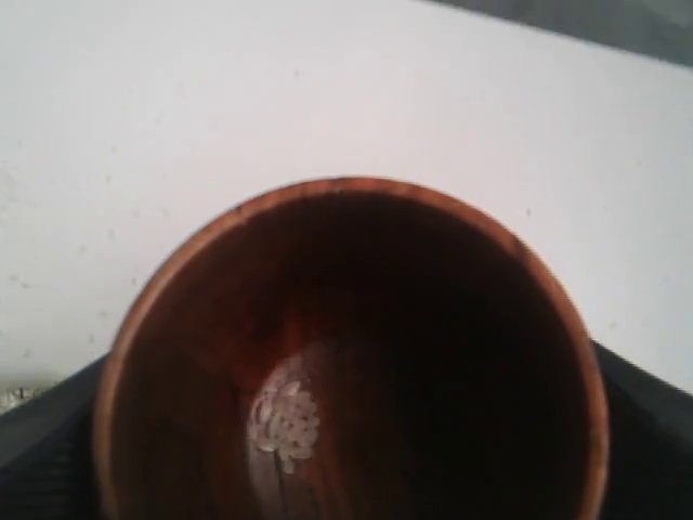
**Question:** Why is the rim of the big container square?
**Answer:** It isn't square; the rim is round.

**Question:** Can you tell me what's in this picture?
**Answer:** A close view into the open top of a round, reddish-brown cup-like container, with a pale speckled surface behind it and dark shapes at either side.

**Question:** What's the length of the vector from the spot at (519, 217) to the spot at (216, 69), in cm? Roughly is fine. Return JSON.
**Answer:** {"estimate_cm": 22}

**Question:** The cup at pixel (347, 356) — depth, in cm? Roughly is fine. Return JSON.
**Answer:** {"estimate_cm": 14}

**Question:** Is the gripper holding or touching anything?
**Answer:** It seems to have the brown cup-like container between its dark fingers, though contact isn't clear.

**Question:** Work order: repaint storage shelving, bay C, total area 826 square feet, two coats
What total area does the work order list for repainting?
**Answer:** 826 square feet

